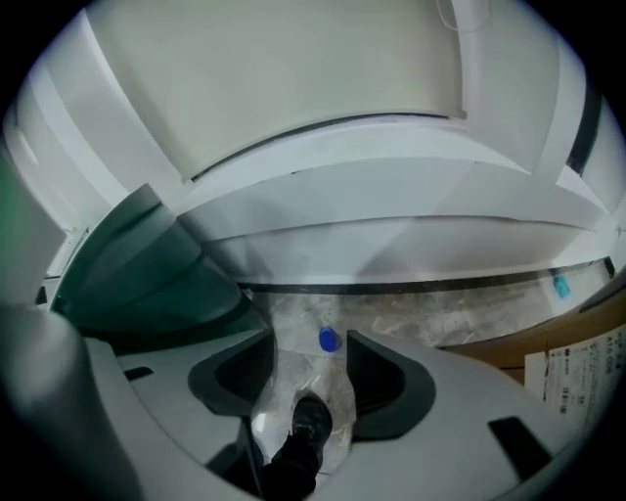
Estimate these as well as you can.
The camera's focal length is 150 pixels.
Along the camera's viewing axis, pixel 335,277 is 15.6 inches out.
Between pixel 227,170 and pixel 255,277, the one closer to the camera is pixel 227,170.
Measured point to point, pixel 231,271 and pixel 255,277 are 3.6 inches apart.
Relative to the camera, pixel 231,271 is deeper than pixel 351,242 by 7.8 inches.
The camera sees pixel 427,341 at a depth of 13.0 inches.
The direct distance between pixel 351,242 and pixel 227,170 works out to 13.3 inches.
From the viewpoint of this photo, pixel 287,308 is 19.5 inches away.
